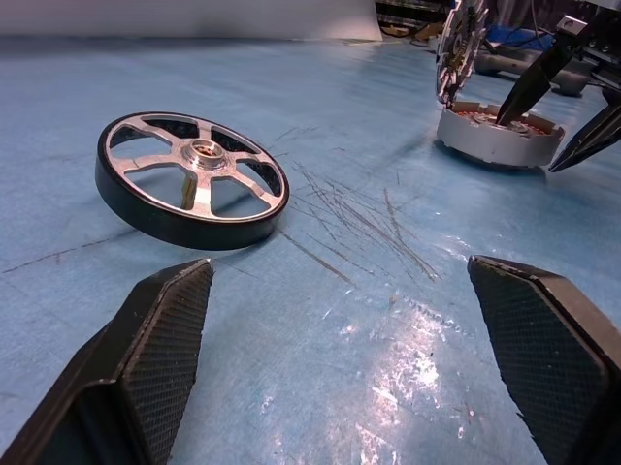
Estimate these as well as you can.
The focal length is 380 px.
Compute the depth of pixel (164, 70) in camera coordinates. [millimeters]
418 millimeters
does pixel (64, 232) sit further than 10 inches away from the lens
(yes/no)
no
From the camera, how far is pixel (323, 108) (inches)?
15 inches
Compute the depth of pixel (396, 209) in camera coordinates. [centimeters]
22 centimeters
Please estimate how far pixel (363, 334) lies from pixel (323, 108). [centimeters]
29 centimeters
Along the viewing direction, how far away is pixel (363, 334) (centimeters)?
13 centimeters
